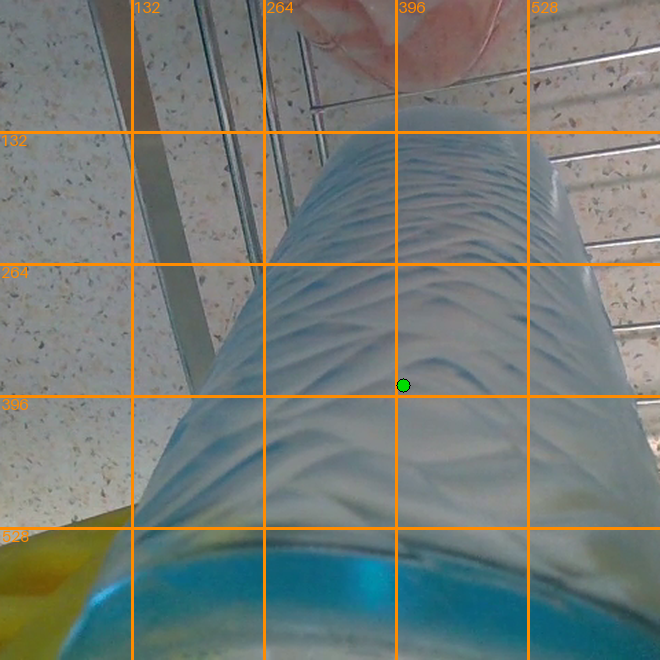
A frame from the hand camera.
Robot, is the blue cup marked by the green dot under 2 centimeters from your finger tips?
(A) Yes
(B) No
(B) No
